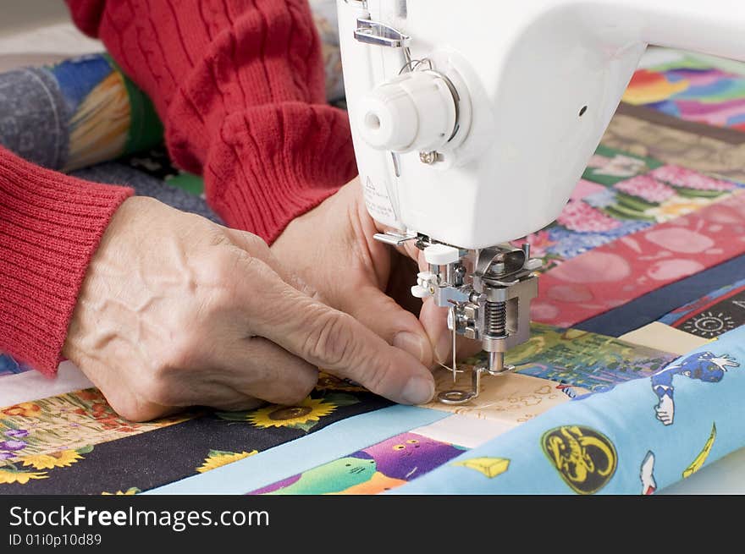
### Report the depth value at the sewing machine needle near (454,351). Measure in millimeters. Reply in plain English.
The distance from the camera to the sewing machine needle near (454,351) is 555 mm.

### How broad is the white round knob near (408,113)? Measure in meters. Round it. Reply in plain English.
The white round knob near (408,113) measures 0.03 m across.

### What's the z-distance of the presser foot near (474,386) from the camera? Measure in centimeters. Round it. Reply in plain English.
The camera sees the presser foot near (474,386) at a depth of 56 cm.

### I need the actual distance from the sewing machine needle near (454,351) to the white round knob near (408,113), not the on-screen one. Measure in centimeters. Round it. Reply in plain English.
Between the sewing machine needle near (454,351) and the white round knob near (408,113), the distance is 9 cm.

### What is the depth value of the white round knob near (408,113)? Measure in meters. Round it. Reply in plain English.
From the viewpoint of this photo, the white round knob near (408,113) is 0.50 m away.

